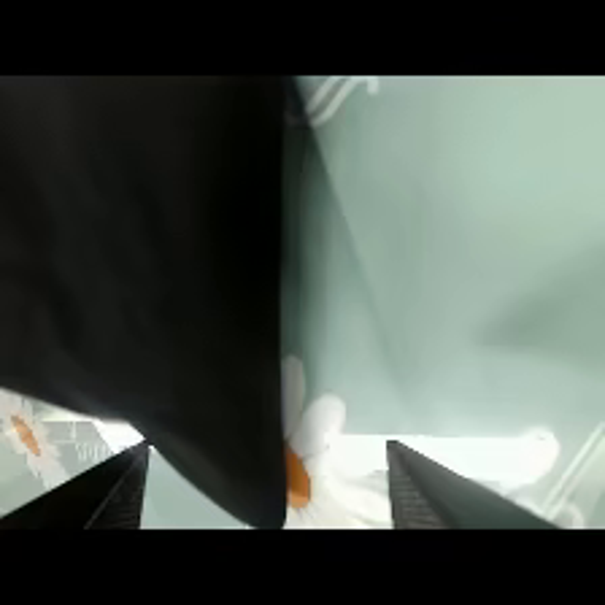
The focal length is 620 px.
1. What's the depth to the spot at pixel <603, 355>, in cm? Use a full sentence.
The depth of the spot at pixel <603, 355> is 14.6 cm.
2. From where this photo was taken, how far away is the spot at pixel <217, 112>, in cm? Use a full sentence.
In camera coordinates, the spot at pixel <217, 112> has a depth of 17.4 cm.
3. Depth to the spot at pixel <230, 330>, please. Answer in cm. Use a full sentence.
The camera sees the spot at pixel <230, 330> at a depth of 21.7 cm.
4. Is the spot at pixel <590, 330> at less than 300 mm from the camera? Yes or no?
yes
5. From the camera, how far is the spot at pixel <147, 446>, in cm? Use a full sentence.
The camera sees the spot at pixel <147, 446> at a depth of 19.0 cm.
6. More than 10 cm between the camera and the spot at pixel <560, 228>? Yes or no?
yes
